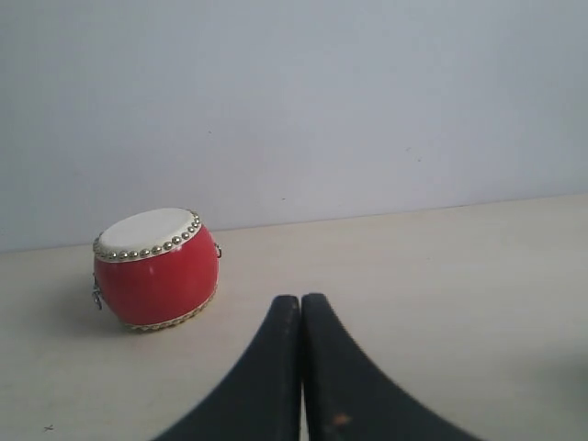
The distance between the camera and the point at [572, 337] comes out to 40.4 cm.
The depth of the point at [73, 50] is 63.0 cm.
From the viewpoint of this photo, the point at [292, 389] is 8.0 cm away.
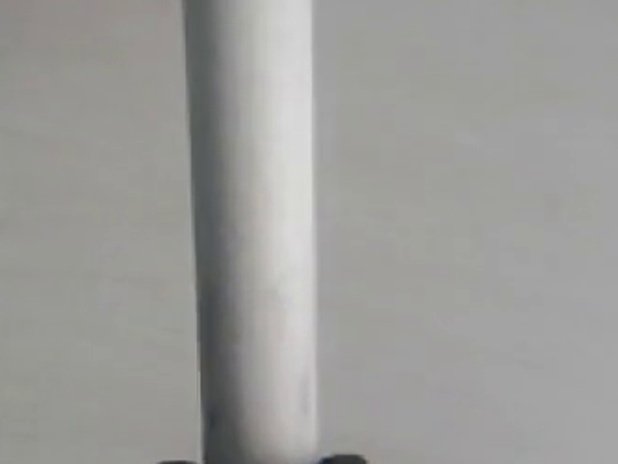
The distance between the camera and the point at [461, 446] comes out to 32.5 cm.
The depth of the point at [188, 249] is 31.4 cm.
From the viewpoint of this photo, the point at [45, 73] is 30.9 cm away.
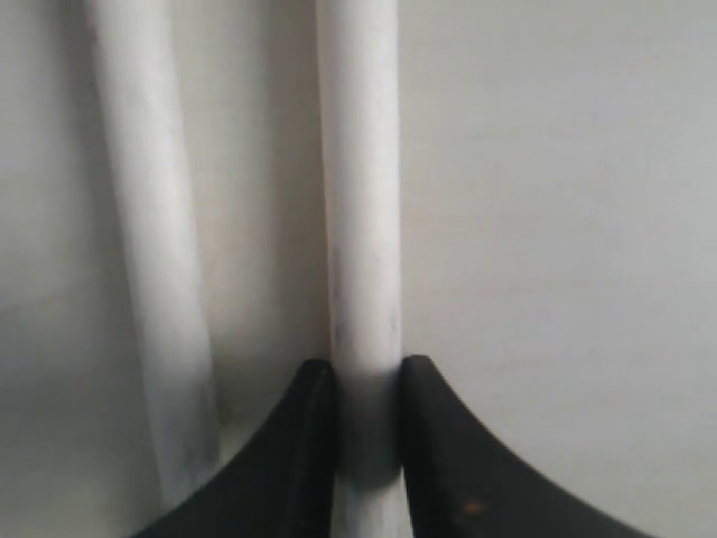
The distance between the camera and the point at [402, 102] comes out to 11.1 cm.
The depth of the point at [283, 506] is 6.7 cm.
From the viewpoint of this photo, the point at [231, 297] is 12.0 cm away.
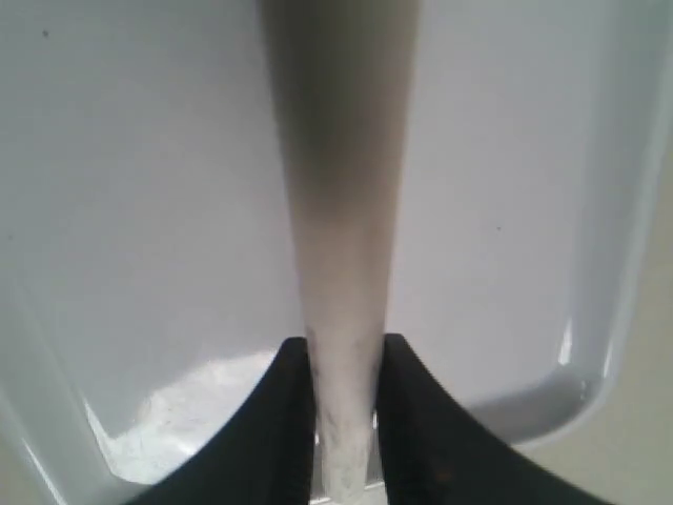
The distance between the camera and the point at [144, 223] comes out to 13.2 cm.
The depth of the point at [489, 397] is 19.0 cm.
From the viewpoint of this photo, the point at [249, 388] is 16.5 cm away.
